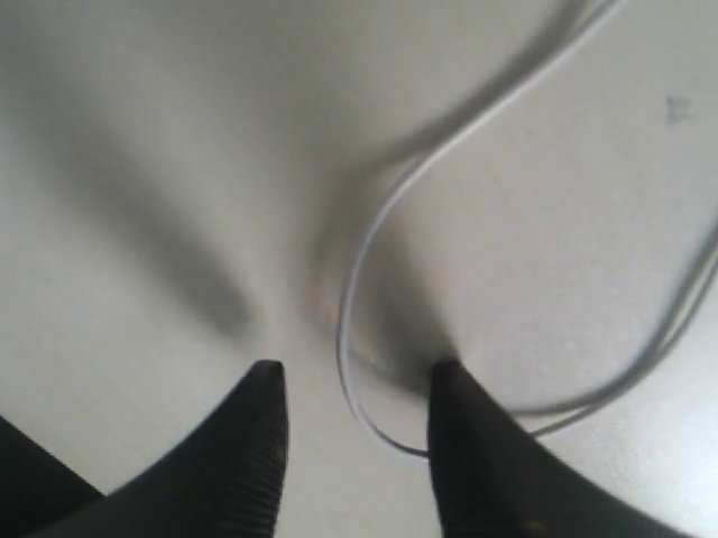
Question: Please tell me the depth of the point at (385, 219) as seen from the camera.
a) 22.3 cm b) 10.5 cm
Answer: b

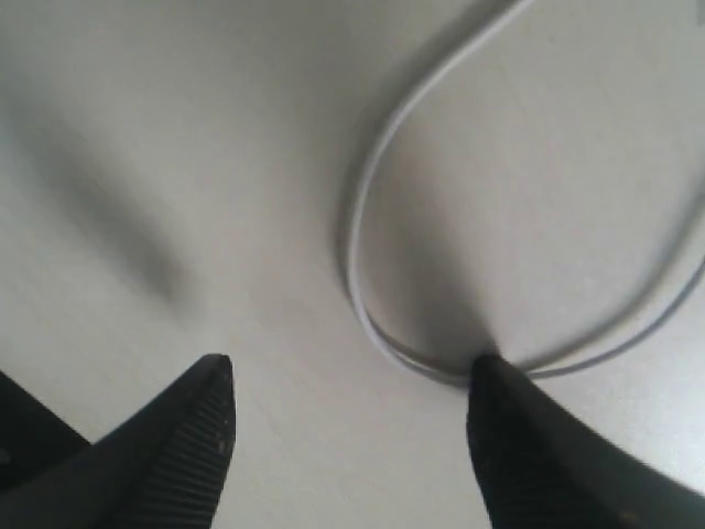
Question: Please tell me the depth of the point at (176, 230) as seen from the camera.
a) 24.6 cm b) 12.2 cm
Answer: b

